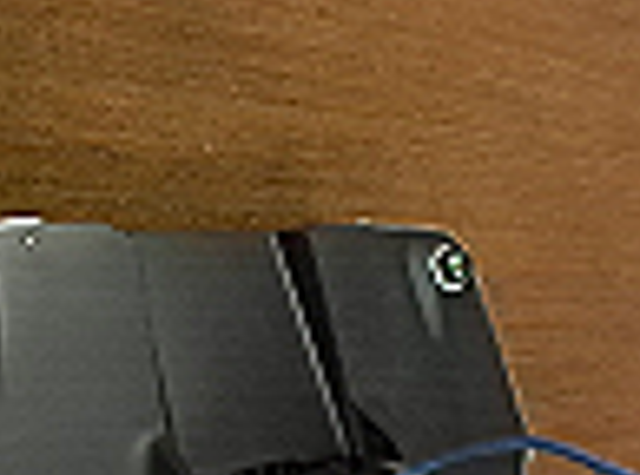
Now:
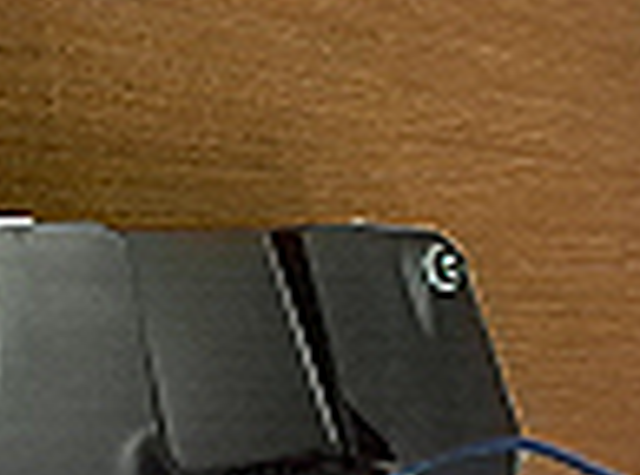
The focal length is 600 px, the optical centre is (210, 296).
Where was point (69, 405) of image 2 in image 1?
[77, 406]
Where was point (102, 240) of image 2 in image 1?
[109, 240]
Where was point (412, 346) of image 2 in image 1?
[418, 346]
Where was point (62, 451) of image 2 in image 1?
[70, 451]
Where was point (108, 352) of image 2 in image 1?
[116, 353]
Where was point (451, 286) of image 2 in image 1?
[458, 287]
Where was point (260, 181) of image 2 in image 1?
[266, 180]
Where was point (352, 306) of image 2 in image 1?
[359, 306]
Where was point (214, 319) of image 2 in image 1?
[221, 320]
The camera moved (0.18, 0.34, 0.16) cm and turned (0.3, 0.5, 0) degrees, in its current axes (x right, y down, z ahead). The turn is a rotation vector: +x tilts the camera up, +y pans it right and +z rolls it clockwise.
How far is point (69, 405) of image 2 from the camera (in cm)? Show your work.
Match in image 1: (77, 406)
Lens distortion: small
Without the rotation = (77, 406) rotated by (-0.3, -0.5, 0) degrees = (71, 409)
Disparity in y = 409 - 405 = 4 px, too small to triangulate
Depth by eye ≈ 47.4 cm
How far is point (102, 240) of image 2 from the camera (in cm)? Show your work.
Match in image 1: (109, 240)
Lens distortion: small
Without the rotation = (109, 240) rotated by (-0.3, -0.5, 0) degrees = (104, 243)
Disparity in y = 243 - 240 = 3 px, too small to triangulate
Depth by eye ≈ 52.8 cm
